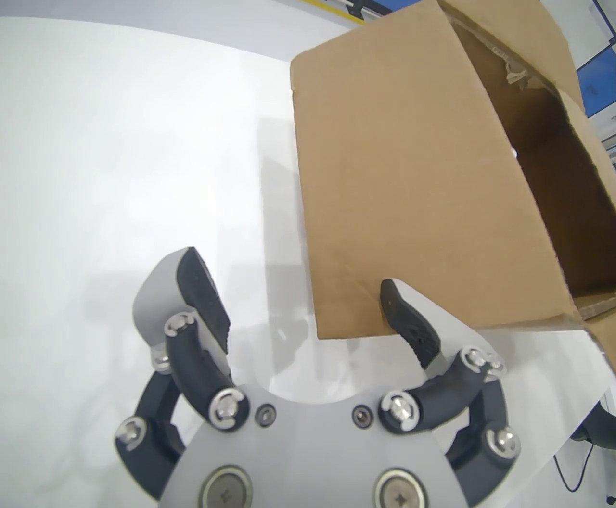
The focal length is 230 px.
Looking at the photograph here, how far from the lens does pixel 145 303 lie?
0.237 ft

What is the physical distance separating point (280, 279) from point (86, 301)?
0.482 ft

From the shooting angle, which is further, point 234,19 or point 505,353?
point 234,19

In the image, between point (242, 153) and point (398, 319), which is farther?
point (242, 153)

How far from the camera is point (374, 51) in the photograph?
152mm

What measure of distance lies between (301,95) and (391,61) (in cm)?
6.5

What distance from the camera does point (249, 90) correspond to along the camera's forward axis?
0.267 metres

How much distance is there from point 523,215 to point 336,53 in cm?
16.6

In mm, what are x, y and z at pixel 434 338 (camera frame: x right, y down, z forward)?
(43, 30, 80)

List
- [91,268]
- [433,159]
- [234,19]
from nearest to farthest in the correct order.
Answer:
[433,159], [91,268], [234,19]

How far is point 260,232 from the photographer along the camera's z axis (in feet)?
0.727

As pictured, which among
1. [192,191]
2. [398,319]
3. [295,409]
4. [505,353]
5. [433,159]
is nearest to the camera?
[295,409]

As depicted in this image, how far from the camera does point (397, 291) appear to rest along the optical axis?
0.330 feet

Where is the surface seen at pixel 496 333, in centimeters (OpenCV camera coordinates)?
(25.4, 11.1, 30.8)

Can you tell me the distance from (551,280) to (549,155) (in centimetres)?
35.2

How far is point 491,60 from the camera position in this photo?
0.196 metres

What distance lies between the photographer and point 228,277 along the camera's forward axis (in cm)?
19.7

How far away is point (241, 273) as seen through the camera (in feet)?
0.667

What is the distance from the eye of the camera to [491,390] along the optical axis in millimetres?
67

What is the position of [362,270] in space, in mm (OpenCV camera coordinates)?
(27, 9, 131)

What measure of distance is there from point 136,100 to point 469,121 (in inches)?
11.23

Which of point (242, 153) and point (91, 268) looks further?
point (242, 153)

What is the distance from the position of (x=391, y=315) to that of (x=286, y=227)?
15.5 cm
